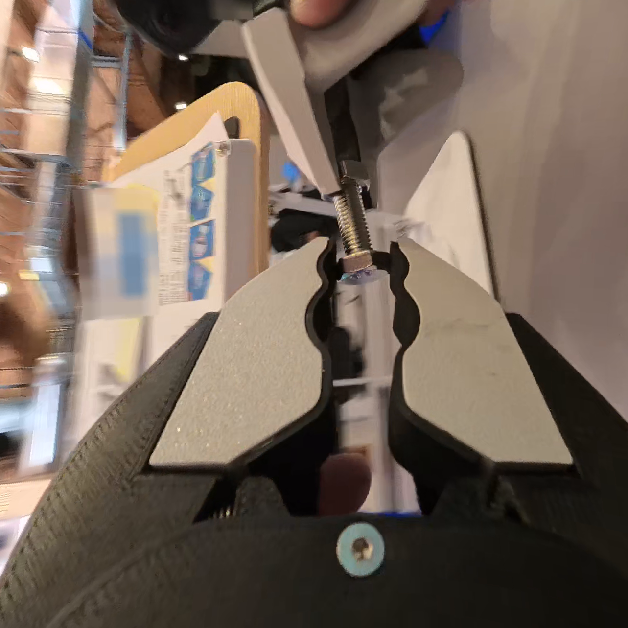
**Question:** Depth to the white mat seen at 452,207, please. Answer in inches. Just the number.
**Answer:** 11.7

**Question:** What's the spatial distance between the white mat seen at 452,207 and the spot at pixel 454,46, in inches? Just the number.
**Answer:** 5.0

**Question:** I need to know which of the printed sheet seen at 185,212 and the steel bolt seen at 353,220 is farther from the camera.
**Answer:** printed sheet

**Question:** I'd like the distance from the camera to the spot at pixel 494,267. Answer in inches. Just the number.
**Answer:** 9.6

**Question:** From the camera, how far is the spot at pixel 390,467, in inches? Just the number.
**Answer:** 20.0

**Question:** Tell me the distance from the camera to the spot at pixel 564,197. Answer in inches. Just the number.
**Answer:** 6.8

